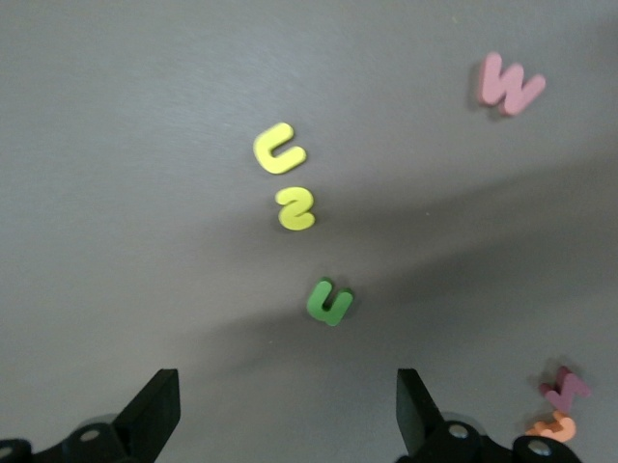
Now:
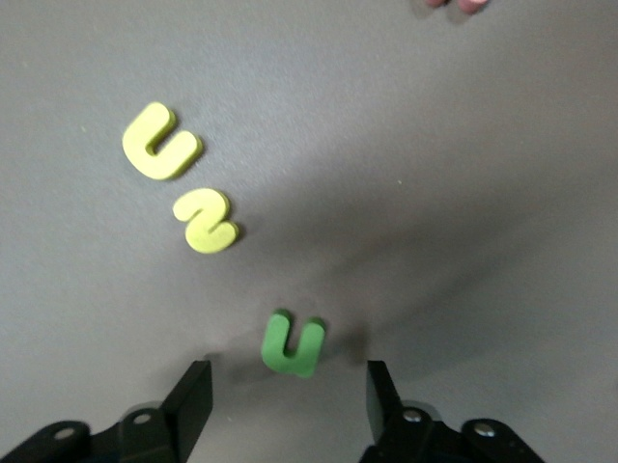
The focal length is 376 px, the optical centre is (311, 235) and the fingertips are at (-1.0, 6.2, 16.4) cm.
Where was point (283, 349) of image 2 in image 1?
[322, 304]
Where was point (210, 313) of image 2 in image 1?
[279, 269]
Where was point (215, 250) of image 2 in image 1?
[296, 228]
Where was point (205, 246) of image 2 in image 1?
[290, 224]
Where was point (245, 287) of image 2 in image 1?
[308, 257]
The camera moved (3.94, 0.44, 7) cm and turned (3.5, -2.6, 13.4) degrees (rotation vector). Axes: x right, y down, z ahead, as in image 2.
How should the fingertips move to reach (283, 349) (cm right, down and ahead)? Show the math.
In image 1: (322, 304)
Lens distortion: small
With the camera's turn undone = (322, 304) rotated by (-3.5, 2.6, -13.4) degrees = (358, 322)
Disparity in x = 358 - 283 = 75 px
Pixels from centre = 358 - 311 = 47 px
Depth = (focal length * move right - pixels from centre * move ahead) / disparity = (376 * 3.94 - 47 * 7) / 75 = (1481.44 - 329) / 75 = 1152.44 / 75 = 15.4 cm
Right of the camera = (x - centre x) * depth / focal length = (283 - 311) * 15.4 / 376 = -1.1 cm
Down from the camera = (y - centre y) * depth / focal length = (349 - 235) * 15.4 / 376 = 4.7 cm
From the fingertips = (right, down, depth) - fingertips = (-1.1, 4.7, 15.4) - (-1.0, 6.2, 16.4) = (-0.1, -1.5, -1.0) cm
Would the fingertips close on that exact spot? maybe
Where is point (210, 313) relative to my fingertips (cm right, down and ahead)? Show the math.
In image 1: (279, 269)
Lens distortion: small
With the camera's turn undone = (279, 269) rotated by (-3.5, 2.6, -13.4) degrees = (307, 297)
Disparity in x = 307 - 210 = 97 px
Pixels from centre = 307 - 311 = -4 px
Depth = (focal length * move right - pixels from centre * move ahead) / disparity = (376 * 3.94 - (-4) * 7) / 97 = (1481.44 - (-28)) / 97 = 1509.44 / 97 = 15.6 cm
Right of the camera = (x - centre x) * depth / focal length = (210 - 311) * 15.6 / 376 = -4.2 cm
Down from the camera = (y - centre y) * depth / focal length = (313 - 235) * 15.6 / 376 = 3.2 cm
From the fingertips = (right, down, depth) - fingertips = (-4.2, 3.2, 15.6) - (-1.0, 6.2, 16.4) = (-3.2, -3.0, -0.8) cm
Would the fingertips close on that exact spot? no
